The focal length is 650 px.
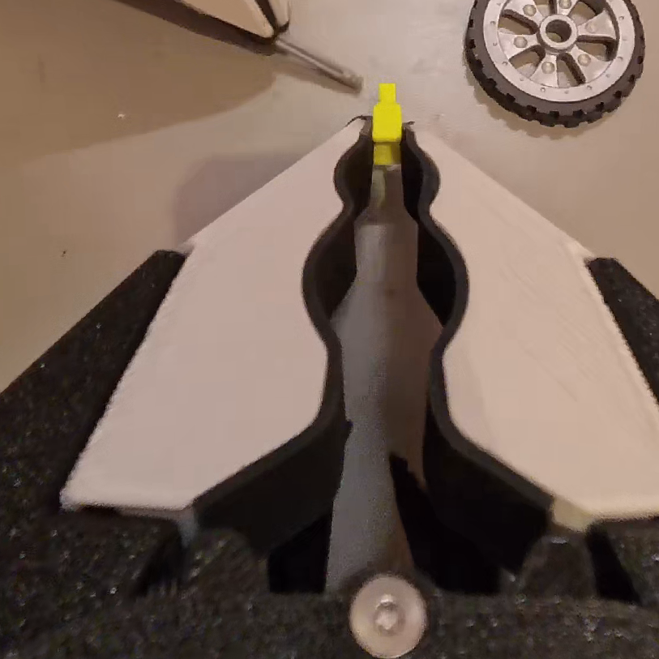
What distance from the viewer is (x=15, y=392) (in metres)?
0.080

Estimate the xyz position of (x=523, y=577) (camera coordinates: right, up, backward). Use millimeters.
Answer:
(18, -21, -62)

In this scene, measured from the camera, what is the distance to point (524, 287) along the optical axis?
0.288 ft

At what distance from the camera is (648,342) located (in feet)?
0.261

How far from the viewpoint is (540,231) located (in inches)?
3.81

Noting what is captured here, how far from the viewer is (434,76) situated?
157 mm

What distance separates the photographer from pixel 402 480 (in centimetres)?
15.2

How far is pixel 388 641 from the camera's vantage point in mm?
58

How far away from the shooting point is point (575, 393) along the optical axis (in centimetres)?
7.5

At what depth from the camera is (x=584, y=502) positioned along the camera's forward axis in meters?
0.066
